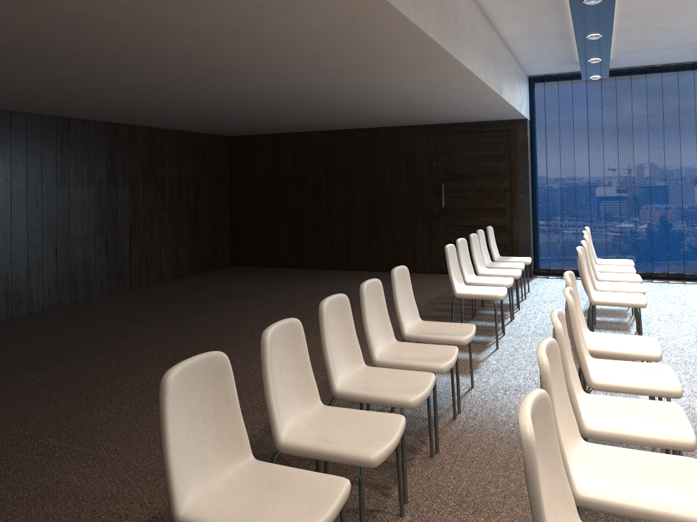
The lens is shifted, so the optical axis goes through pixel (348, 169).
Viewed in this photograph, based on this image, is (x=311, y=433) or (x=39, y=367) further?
(x=39, y=367)

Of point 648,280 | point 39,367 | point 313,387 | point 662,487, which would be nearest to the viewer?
point 662,487

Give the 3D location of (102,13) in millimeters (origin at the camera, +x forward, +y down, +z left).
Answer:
(3239, -847, 1336)

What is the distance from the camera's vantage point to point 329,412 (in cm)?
270

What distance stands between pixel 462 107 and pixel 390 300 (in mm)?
2652

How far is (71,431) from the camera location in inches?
146

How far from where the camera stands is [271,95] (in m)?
6.32

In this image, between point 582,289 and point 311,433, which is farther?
point 582,289

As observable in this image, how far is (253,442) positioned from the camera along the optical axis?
350 centimetres

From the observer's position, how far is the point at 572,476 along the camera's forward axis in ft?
6.52

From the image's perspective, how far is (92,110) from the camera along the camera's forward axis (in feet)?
23.7

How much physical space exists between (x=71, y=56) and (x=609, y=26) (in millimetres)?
4634

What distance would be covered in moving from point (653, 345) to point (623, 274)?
2896 mm

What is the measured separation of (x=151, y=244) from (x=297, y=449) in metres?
7.47

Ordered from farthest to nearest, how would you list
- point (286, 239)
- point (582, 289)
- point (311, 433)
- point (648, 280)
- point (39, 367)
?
point (286, 239) > point (648, 280) > point (582, 289) > point (39, 367) > point (311, 433)

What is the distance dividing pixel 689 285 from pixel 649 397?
512 centimetres

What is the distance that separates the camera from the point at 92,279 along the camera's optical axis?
26.8 feet

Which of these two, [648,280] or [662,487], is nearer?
[662,487]

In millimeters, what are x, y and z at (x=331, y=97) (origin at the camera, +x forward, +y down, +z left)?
(6559, -787, 191)

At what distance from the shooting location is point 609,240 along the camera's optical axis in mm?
8950

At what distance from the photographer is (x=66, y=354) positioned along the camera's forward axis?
5446 mm

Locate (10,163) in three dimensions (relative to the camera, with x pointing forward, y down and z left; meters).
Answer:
(7.08, -0.07, 4.01)

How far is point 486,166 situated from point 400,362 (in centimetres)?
644
